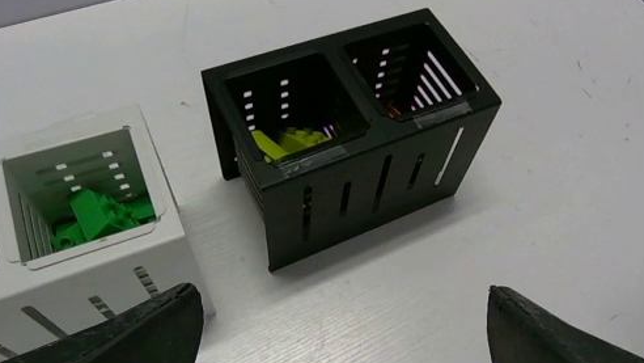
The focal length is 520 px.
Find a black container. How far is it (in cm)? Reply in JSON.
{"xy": [351, 96], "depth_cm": 35.8}
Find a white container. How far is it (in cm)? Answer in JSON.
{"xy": [39, 294], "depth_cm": 28.1}
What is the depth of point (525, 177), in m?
0.508
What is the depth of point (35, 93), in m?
0.486
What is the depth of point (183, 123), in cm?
49.0
